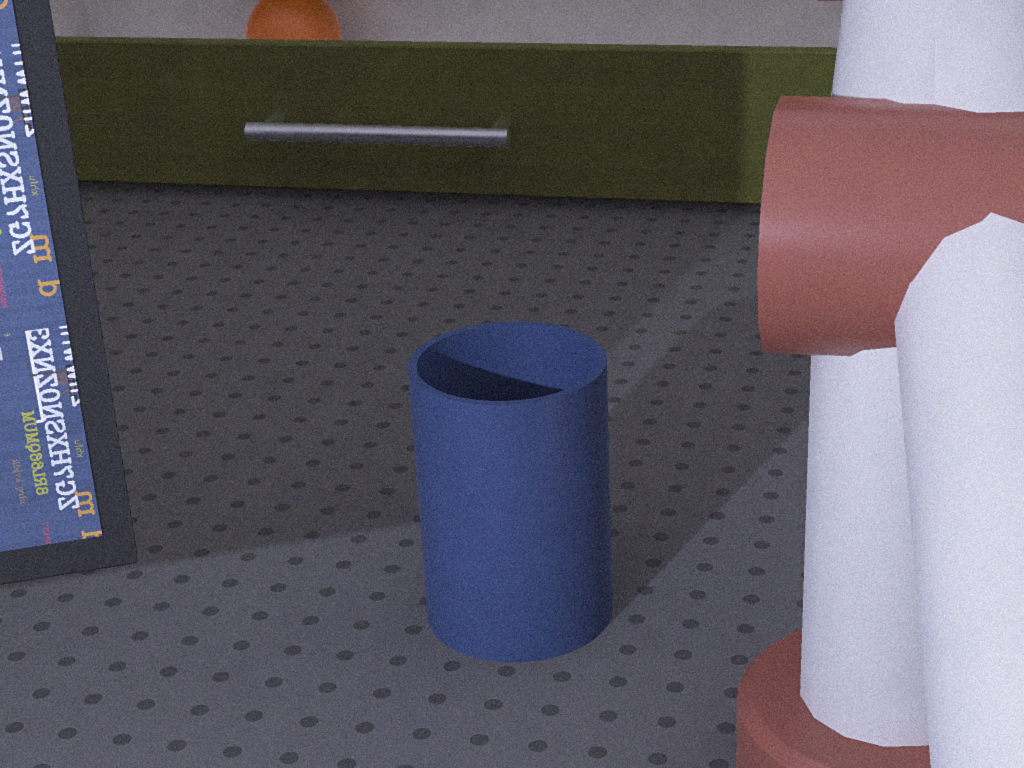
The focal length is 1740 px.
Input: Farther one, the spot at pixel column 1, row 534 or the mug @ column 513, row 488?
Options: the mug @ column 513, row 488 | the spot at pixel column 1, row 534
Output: the mug @ column 513, row 488
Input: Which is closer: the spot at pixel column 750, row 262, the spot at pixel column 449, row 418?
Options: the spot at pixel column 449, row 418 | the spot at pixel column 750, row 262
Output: the spot at pixel column 449, row 418
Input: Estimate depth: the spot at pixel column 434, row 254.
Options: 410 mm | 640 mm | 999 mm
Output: 999 mm
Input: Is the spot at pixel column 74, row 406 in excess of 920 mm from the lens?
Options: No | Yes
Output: No
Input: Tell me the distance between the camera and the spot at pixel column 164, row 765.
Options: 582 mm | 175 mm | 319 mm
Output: 582 mm
